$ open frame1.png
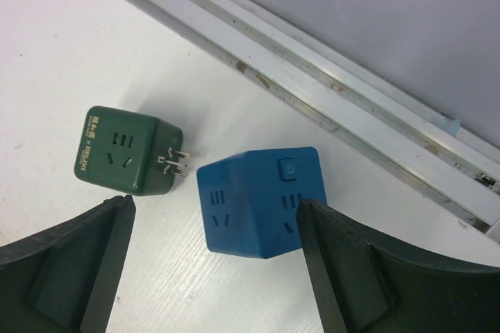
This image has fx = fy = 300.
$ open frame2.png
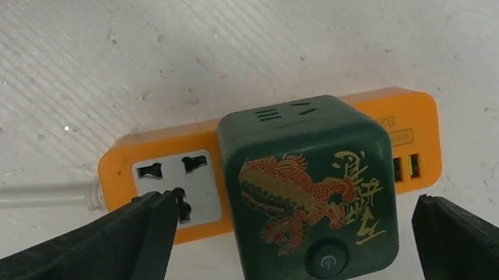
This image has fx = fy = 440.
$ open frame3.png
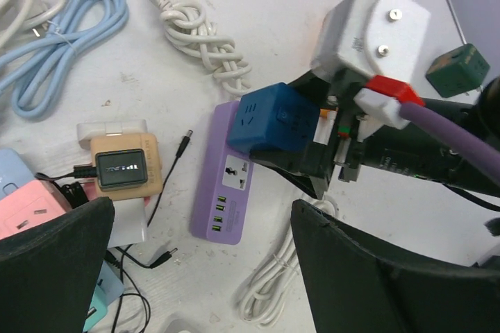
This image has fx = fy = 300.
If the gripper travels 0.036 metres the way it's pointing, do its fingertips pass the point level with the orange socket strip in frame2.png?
No
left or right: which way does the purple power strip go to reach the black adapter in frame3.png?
left
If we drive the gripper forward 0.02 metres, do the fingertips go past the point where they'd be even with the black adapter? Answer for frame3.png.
No
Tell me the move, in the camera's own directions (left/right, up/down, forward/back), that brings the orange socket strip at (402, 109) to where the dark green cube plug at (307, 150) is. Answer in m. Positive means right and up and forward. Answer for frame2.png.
[-0.046, -0.019, -0.072]
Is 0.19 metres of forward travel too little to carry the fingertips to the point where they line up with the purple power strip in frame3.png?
No
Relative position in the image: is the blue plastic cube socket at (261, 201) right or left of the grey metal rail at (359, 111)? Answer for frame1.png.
left
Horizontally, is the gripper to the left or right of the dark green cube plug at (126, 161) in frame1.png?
right
